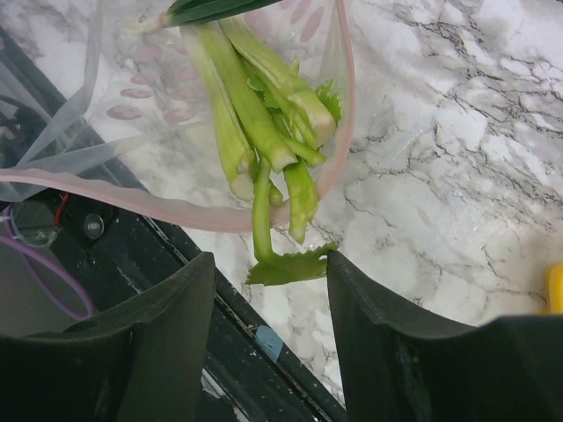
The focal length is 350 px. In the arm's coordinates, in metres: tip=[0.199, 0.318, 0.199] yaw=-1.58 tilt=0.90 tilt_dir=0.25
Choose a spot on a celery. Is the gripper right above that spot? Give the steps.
Celery: pixel (223, 53)
Where the gripper would land: (338, 231)
Offset right in the picture ≈ -0.040 m
Offset up in the picture ≈ 0.111 m
Picture right, in the arm's axes = (cos(yaw), sin(yaw)) = (cos(-1.58), sin(-1.58)) = (-0.009, -1.000)
Picture up, in the arm's axes = (-sin(yaw), cos(yaw)) = (1.000, -0.009)
Move = offset right × picture right + offset up × picture up = -0.040 × (-0.009, -1.000) + 0.111 × (1.000, -0.009) = (0.111, 0.039) m
Goal = tip + move = (0.199, 0.318) + (0.111, 0.039) = (0.310, 0.357) m
Distance to move = √(0.111² + 0.039²) = 0.118 m
Lined up (within 0.02 m)? 0.118 ≥ 0.02, so no
